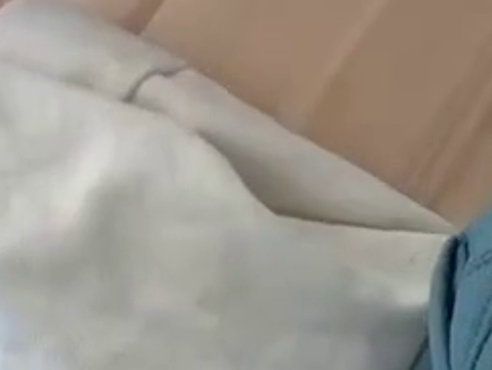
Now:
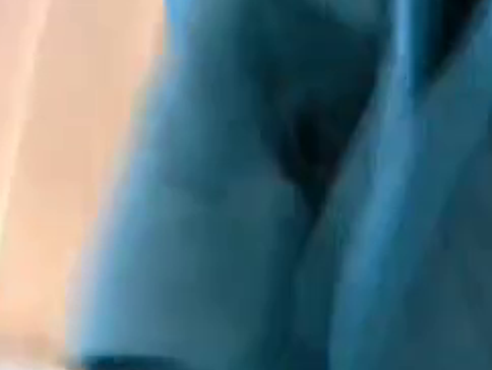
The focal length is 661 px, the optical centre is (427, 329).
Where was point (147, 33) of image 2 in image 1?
out of view
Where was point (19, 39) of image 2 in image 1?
out of view
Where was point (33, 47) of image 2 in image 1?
out of view
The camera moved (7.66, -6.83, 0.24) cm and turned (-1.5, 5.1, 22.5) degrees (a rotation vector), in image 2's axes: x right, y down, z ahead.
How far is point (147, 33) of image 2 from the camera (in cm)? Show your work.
In image 1: out of view, so can't triangulate
Depth ~ 26.2 cm
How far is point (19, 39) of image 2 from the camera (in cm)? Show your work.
In image 1: out of view, so can't triangulate
Depth ~ 26.4 cm
